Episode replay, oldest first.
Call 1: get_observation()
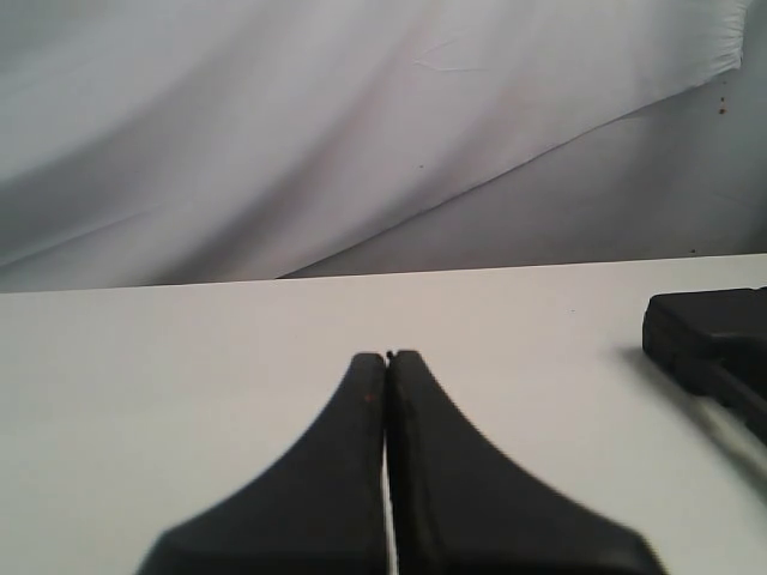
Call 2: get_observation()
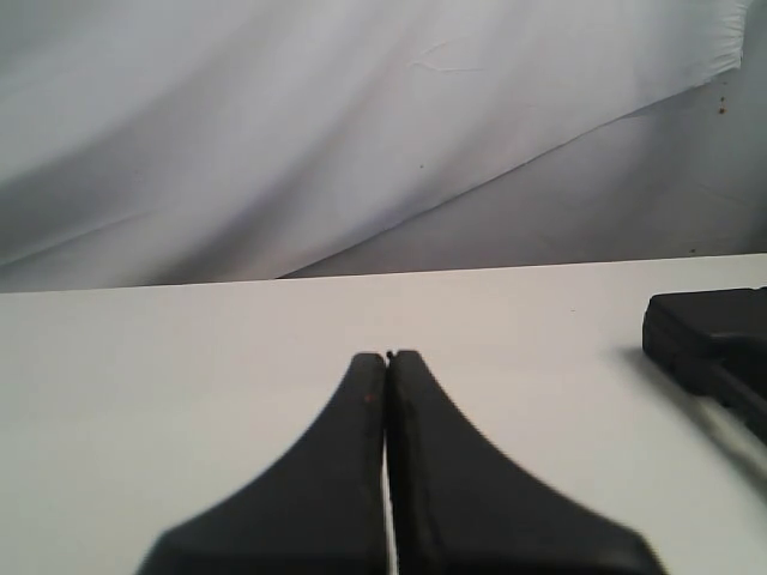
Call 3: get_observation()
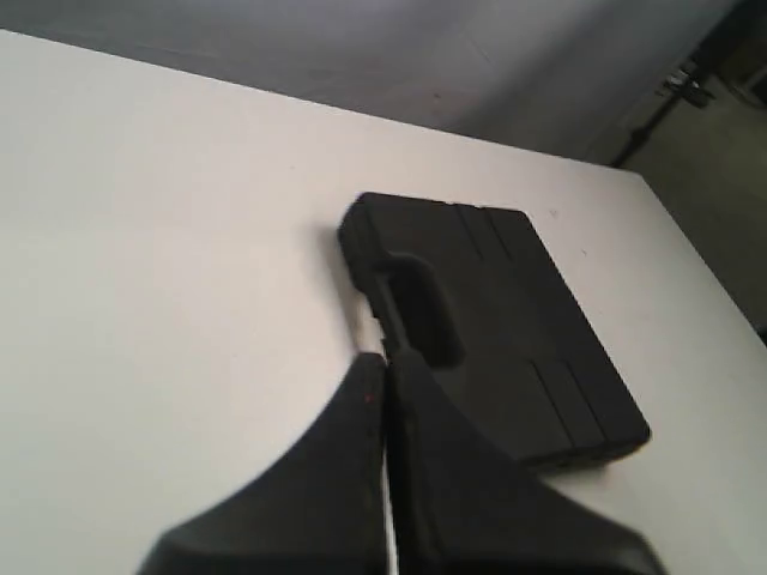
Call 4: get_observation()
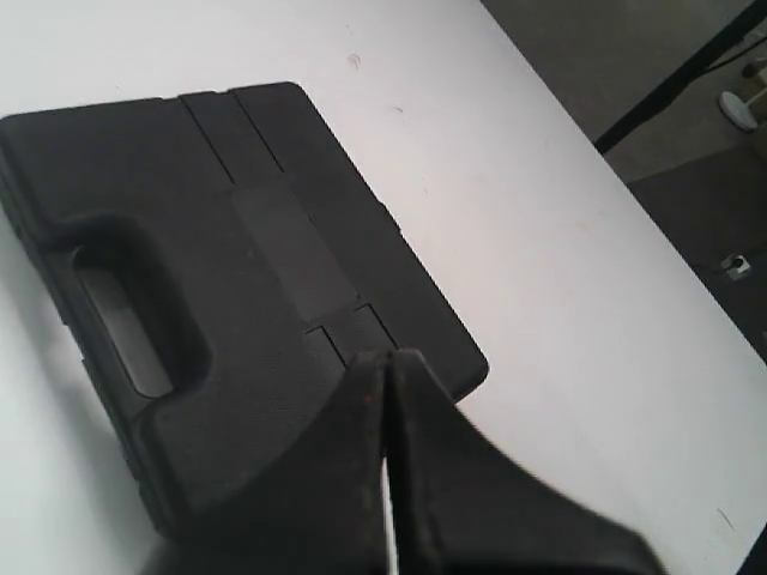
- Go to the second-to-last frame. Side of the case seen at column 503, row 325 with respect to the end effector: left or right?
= right
